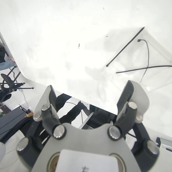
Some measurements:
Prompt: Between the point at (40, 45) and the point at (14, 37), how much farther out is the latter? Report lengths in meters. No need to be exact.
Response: The point at (14, 37) is farther by 0.06 m.

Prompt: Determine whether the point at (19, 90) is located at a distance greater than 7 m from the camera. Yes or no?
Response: no

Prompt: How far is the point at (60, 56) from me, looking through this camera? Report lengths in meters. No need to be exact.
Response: Estimated at 0.24 m.

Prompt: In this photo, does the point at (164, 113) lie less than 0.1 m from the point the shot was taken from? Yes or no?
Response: no

